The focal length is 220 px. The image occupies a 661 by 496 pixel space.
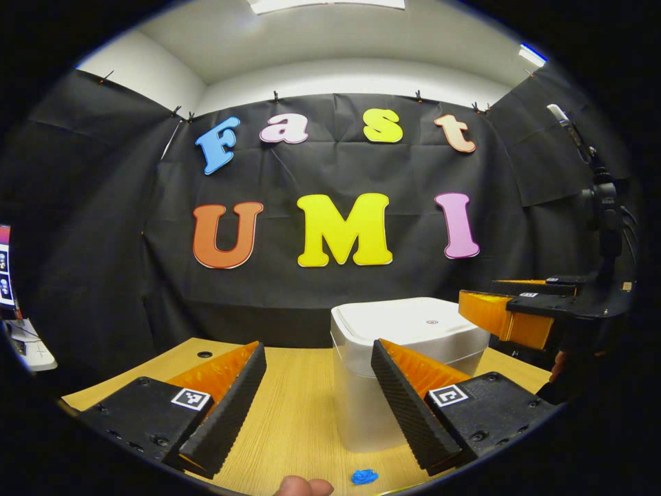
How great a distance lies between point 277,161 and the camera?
0.795m

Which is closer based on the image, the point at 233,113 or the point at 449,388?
the point at 449,388

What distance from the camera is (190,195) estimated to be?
0.756 meters

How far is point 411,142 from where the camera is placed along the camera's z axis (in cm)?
80.9

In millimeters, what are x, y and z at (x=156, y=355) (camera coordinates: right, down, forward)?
(-719, 507, 590)

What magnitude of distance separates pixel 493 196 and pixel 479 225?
0.599 ft

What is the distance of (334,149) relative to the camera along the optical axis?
80.2cm

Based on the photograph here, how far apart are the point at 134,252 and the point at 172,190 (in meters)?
0.335

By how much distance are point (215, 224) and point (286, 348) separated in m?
0.571

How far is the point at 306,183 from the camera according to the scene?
30.52 inches

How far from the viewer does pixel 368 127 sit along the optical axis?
2.661ft

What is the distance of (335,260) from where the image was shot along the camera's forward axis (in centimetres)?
72.2

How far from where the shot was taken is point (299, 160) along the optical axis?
0.795 metres

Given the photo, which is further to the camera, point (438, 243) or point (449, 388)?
point (438, 243)

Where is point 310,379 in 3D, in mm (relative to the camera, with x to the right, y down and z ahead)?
(-46, 381, 466)

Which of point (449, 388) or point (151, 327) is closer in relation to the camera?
point (449, 388)

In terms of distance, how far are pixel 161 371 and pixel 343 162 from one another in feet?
3.278
